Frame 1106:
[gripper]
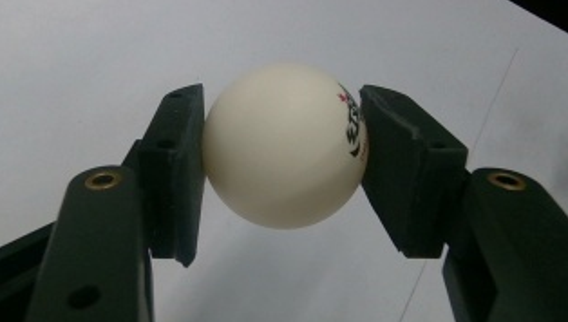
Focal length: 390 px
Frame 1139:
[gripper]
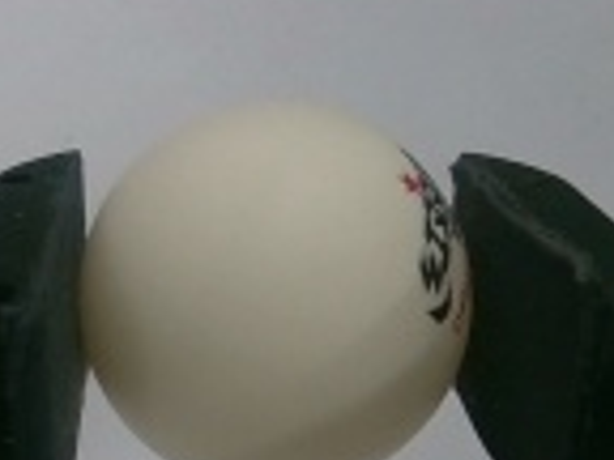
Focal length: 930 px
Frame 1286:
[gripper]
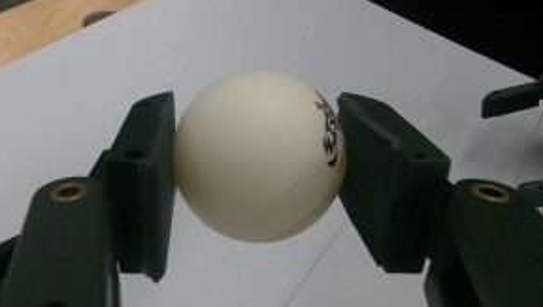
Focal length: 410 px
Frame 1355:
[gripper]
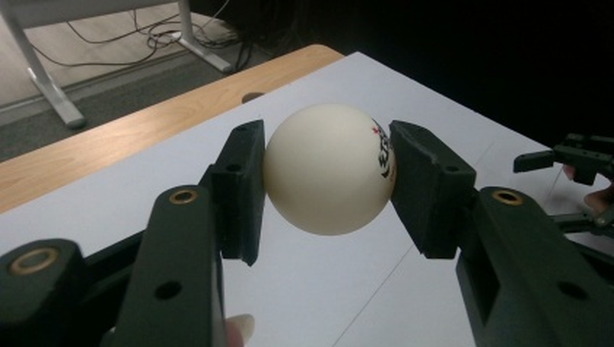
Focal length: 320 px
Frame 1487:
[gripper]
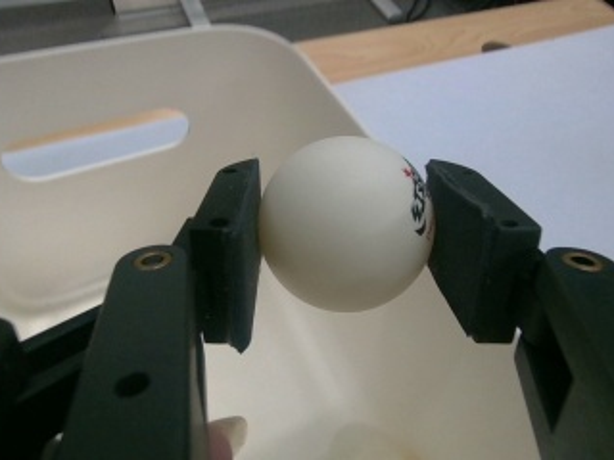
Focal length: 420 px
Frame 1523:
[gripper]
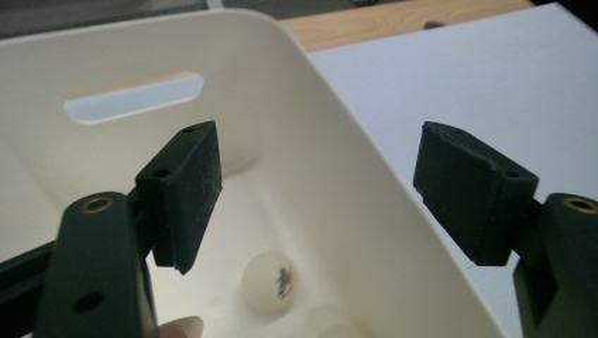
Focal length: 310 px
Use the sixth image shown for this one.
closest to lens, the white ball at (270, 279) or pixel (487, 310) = pixel (487, 310)
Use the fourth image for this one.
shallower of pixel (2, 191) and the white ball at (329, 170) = white ball at (329, 170)
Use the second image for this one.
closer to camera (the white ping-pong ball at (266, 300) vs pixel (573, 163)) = white ping-pong ball at (266, 300)
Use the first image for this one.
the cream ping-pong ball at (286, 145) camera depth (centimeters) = 8.7
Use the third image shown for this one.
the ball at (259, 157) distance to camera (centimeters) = 9.0
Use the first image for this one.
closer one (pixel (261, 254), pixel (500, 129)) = pixel (261, 254)
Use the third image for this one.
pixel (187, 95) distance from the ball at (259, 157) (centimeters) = 27.4
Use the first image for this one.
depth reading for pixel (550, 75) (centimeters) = 30.6
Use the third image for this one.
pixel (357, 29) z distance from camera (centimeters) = 47.6
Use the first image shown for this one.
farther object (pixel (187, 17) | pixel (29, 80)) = pixel (187, 17)
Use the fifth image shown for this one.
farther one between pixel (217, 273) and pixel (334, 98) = pixel (334, 98)
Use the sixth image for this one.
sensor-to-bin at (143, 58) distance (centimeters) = 17.8
